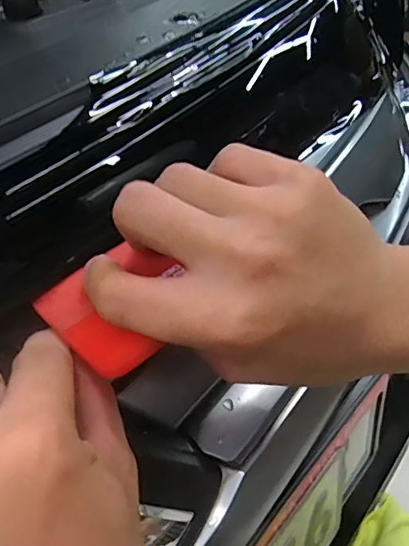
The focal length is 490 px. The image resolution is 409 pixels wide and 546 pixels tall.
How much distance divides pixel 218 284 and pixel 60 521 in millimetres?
87

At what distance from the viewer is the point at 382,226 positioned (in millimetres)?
414

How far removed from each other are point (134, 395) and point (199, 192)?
0.365 ft

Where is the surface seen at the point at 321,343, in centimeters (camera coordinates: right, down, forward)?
(4.6, 2.8, 18.7)

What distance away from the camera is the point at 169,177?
0.20m

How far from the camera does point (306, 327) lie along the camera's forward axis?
0.18 metres

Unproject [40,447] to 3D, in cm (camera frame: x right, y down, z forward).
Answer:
(-4.6, 5.0, 14.0)

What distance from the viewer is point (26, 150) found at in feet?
0.83

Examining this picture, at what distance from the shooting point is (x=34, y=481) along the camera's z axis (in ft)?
0.45

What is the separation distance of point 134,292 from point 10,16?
1.281 ft

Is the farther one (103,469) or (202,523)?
(202,523)

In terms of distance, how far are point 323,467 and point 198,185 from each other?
224mm

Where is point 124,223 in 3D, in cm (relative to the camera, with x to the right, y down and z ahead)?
(-2.9, -1.8, 18.6)

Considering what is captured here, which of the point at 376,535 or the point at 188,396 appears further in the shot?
the point at 376,535

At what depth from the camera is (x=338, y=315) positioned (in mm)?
188

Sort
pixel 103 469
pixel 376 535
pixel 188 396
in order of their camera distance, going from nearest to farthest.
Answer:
1. pixel 103 469
2. pixel 188 396
3. pixel 376 535

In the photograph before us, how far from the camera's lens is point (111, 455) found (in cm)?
18.2

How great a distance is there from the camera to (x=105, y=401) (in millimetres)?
202

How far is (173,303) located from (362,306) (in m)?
0.08

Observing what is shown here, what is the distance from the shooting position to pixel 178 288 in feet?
0.58

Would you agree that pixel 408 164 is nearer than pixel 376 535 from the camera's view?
Yes

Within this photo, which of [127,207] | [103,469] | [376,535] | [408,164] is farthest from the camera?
[376,535]
